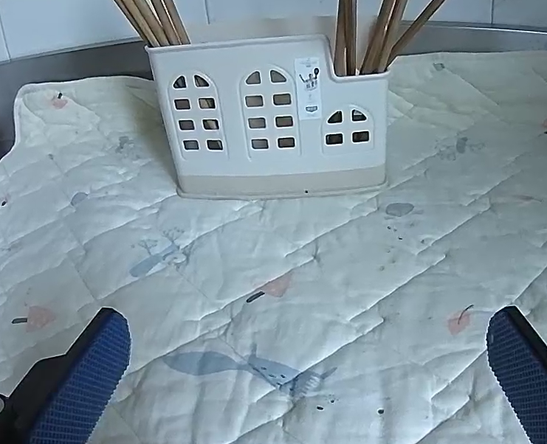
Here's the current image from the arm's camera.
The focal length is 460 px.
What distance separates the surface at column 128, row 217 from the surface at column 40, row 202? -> Somewhere around 4.9 inches.
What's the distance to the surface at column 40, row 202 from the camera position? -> Roughly 17.2 inches from the viewpoint.
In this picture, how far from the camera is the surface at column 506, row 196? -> The camera is 14.2 inches from the surface at column 506, row 196.
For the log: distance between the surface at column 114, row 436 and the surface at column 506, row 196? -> Around 13.9 inches, point to point.
